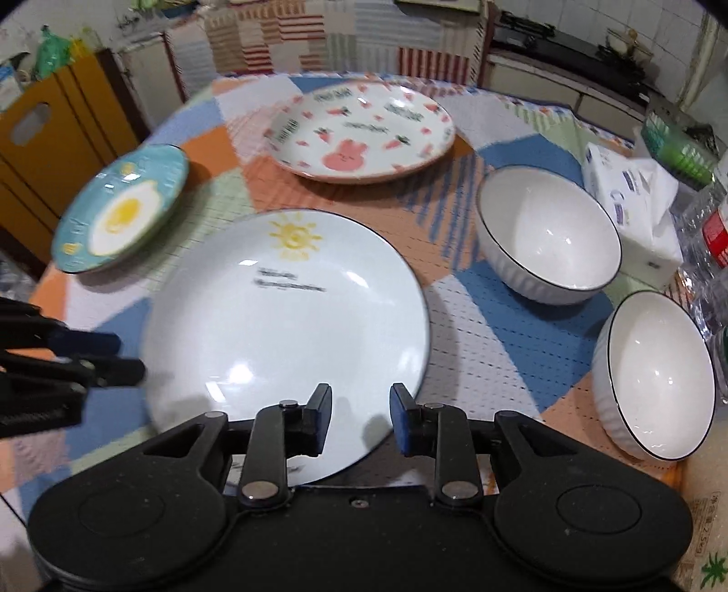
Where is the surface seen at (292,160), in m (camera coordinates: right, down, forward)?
(-0.068, -0.160, 0.319)

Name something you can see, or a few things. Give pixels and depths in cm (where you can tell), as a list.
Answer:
- yellow cabinet [55,132]
- tissue pack [637,205]: 21.6 cm

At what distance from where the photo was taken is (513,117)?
0.371m

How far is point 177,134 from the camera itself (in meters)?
0.404

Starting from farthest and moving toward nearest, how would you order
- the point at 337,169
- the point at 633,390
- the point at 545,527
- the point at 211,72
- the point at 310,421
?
the point at 211,72, the point at 337,169, the point at 633,390, the point at 310,421, the point at 545,527

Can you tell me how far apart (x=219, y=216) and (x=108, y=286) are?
14.1 centimetres

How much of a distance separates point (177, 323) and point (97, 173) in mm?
544

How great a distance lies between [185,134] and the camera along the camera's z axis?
0.399 m

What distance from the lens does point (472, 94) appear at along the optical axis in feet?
1.314

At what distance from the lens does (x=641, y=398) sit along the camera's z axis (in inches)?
7.45

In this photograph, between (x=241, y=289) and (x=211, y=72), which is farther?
(x=211, y=72)

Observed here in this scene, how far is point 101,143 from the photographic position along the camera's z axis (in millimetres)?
456

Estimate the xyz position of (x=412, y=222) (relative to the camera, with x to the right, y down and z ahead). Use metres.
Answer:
(0.047, -0.082, 0.287)

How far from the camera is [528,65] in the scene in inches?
31.47

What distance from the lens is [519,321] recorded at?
0.238 metres

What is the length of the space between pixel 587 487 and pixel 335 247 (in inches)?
8.59

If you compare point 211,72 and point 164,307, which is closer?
point 164,307

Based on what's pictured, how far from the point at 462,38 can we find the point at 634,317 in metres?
1.117
